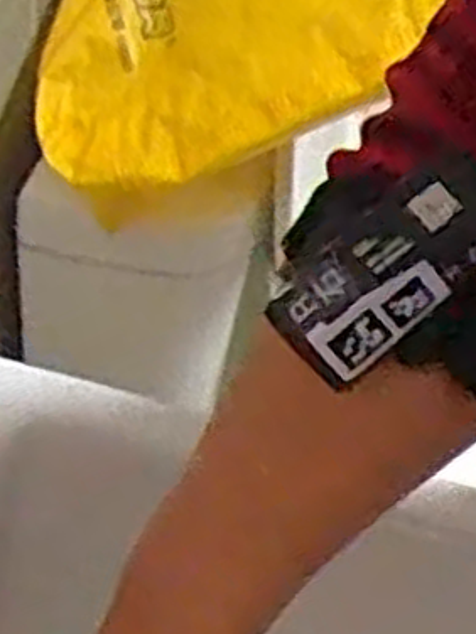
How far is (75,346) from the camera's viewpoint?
30.89 inches

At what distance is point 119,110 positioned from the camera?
0.68m

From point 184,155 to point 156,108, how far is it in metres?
0.04

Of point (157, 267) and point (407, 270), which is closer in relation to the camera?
point (407, 270)

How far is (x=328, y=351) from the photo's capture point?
30.5 cm

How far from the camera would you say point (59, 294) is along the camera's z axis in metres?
0.77

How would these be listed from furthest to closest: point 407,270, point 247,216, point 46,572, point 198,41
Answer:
point 247,216 > point 198,41 > point 46,572 > point 407,270

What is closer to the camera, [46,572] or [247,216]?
[46,572]

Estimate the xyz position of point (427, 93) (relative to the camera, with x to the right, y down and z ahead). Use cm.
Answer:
(5.7, -6.7, 34.6)

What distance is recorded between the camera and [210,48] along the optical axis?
64.9 centimetres

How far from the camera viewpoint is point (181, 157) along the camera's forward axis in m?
0.64

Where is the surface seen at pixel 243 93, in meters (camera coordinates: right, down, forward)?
(0.003, -0.122, 0.622)

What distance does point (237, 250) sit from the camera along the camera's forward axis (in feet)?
2.44

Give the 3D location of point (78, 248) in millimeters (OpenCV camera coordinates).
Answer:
(-107, -46, 751)

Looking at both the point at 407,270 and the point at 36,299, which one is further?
the point at 36,299

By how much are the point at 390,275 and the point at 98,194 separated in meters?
0.40

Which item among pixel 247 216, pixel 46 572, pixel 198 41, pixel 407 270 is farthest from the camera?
pixel 247 216

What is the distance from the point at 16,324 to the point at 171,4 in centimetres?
24.5

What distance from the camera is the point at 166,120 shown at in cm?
65.2

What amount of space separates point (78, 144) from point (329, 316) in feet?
1.35

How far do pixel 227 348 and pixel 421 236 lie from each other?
475mm

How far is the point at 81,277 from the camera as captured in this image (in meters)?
0.76

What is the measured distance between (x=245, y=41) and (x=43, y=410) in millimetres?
242
